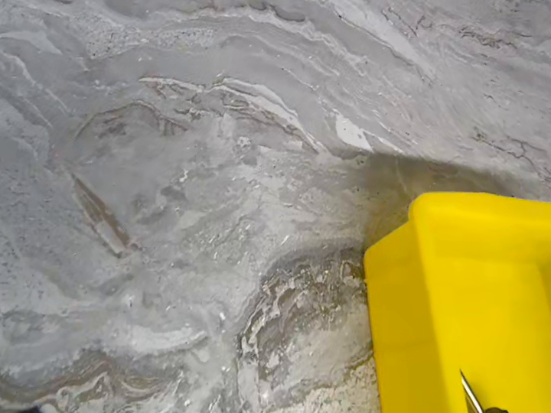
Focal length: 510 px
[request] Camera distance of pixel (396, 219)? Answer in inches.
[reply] approx. 14.6 in
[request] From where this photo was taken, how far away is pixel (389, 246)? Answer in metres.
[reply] approx. 0.311 m
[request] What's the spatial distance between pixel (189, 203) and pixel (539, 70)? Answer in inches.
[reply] approx. 15.8 in
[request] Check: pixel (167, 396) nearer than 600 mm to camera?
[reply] yes
